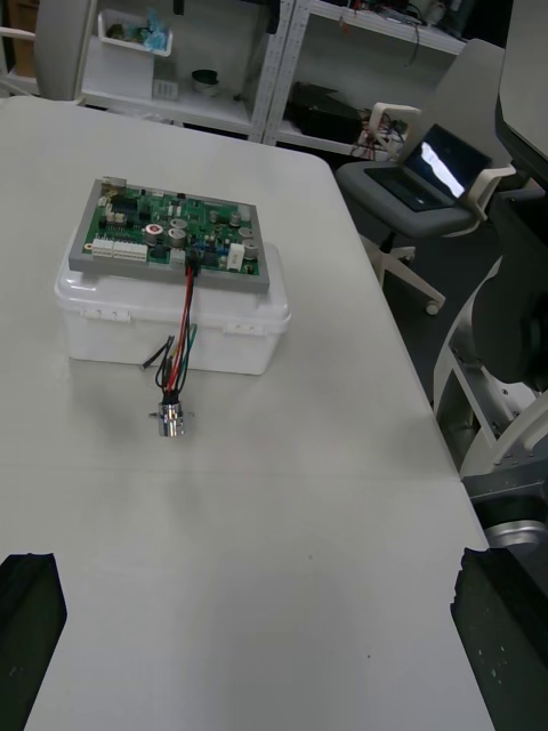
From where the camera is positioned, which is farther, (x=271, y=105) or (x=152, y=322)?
(x=271, y=105)

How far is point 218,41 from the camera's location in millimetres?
2556

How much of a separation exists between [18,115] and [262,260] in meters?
0.76

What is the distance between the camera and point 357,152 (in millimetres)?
2720

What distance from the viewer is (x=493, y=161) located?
159.7 centimetres

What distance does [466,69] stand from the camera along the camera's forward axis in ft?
5.44

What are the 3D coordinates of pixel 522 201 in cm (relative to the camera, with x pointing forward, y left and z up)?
(36.2, -20.5, 13.2)

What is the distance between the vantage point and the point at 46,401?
46.9 cm

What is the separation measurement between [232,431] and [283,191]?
636mm

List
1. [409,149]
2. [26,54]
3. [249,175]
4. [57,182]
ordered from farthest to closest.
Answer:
[26,54]
[409,149]
[249,175]
[57,182]

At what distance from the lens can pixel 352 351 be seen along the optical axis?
0.65m

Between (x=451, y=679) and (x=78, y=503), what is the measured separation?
1.188 feet

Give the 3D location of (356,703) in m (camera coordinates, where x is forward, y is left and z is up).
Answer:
(0.352, -0.069, -0.270)

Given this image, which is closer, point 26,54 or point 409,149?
point 409,149

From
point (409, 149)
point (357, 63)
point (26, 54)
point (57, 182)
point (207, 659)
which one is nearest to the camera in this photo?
point (207, 659)

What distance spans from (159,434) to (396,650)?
0.29m

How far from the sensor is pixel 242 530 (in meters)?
0.43

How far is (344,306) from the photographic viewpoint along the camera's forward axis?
2.360 ft

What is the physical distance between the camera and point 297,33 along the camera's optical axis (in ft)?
7.40

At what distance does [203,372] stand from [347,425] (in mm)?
187

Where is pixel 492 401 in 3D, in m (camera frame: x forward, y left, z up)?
(0.487, -0.243, -0.041)

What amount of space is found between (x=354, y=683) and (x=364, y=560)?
0.343 ft
